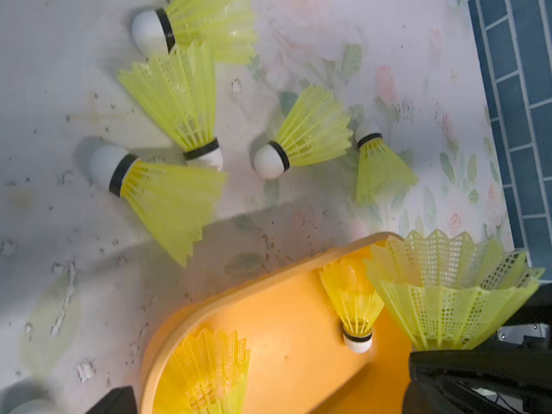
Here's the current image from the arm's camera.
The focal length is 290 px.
1. If you stood beside the camera facing the same way as the lens, which side is the bracketed shuttlecock at (171, 195) on, left or right?
left
2. In the camera's view, shifting the gripper which way, left or right, would widen the sideways gap to the stray shuttlecock at (209, 15)?
right
3. If this photo were flipped upside down, would the stray shuttlecock at (209, 15) appear below the bracketed shuttlecock at (171, 195)?
yes
